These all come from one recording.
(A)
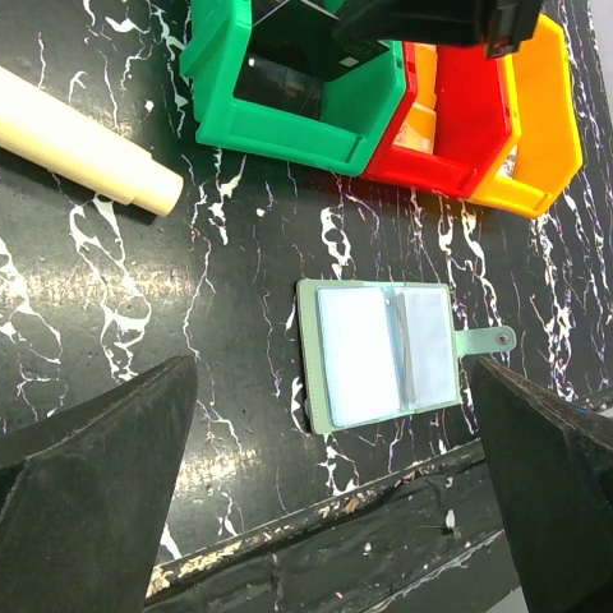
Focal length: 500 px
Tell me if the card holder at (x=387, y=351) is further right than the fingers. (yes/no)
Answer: Yes.
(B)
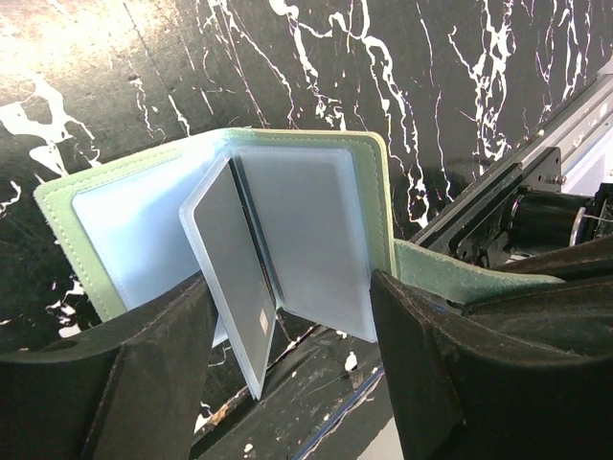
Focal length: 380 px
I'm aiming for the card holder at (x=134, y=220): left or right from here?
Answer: left
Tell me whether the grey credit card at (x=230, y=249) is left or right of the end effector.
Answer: Pretty sure it's left.
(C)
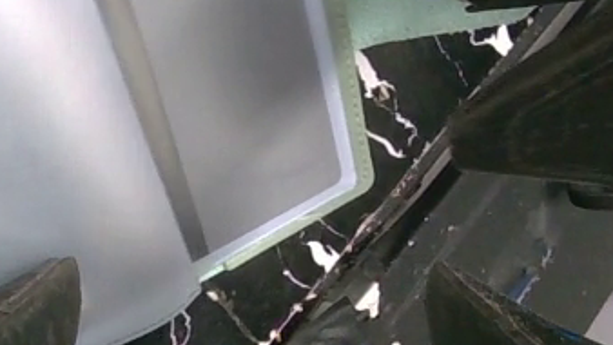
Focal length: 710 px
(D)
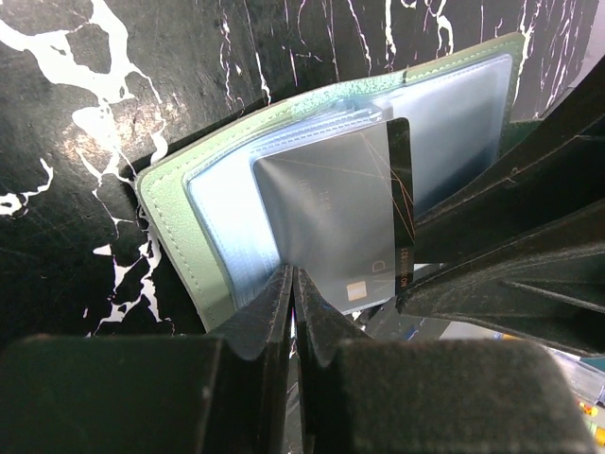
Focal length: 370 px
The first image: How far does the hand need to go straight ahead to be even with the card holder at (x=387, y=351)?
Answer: Around 13.4 centimeters to go.
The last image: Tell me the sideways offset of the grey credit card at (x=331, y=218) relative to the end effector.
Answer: It's 1.5 centimeters to the right.
